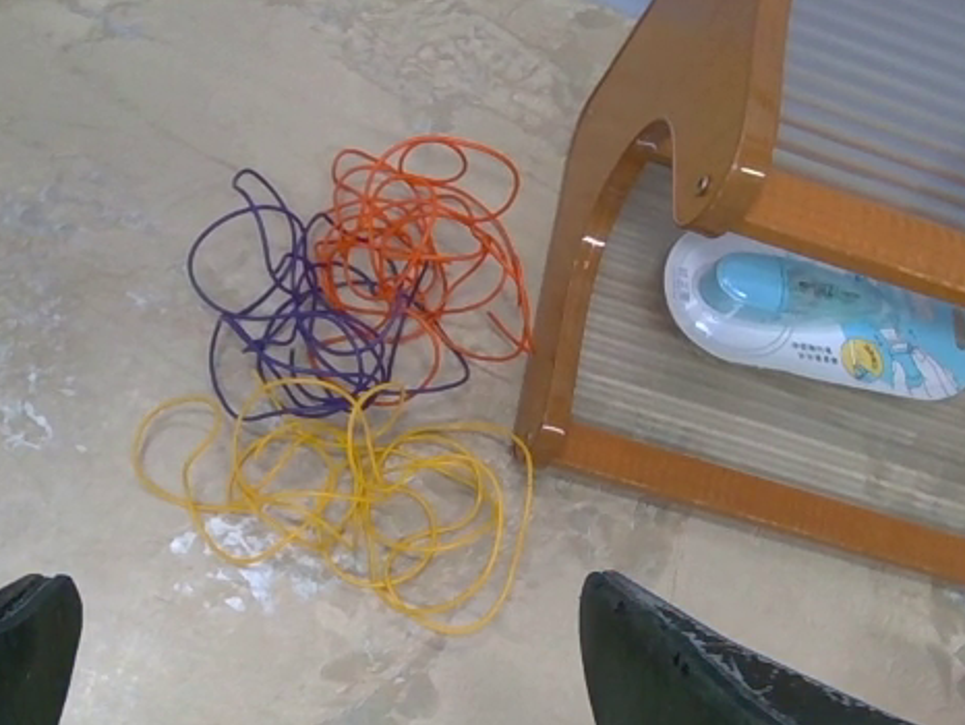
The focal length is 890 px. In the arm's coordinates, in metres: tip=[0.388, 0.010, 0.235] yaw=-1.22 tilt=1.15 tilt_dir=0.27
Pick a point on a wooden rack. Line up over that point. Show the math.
Wooden rack: at (825, 77)
Going straight down, the gripper lands at: (252, 675)
Error right in the picture: about 0.170 m
Error up in the picture: about 0.184 m
Picture right, in the arm's axes = (cos(yaw), sin(yaw)) = (cos(-1.22), sin(-1.22)) = (0.344, -0.939)
Picture up, in the arm's axes = (-sin(yaw), cos(yaw)) = (0.939, 0.344)
Move = error right * picture right + error up * picture up = 0.170 * (0.344, -0.939) + 0.184 * (0.939, 0.344) = (0.231, -0.096) m
Goal = tip + move = (0.388, 0.010) + (0.231, -0.096) = (0.619, -0.086) m
Distance to move = sqrt(0.231^2 + (-0.096)^2) = 0.250 m
Lined up to begin with (within 0.02 m)? 0.250 >= 0.02, so no
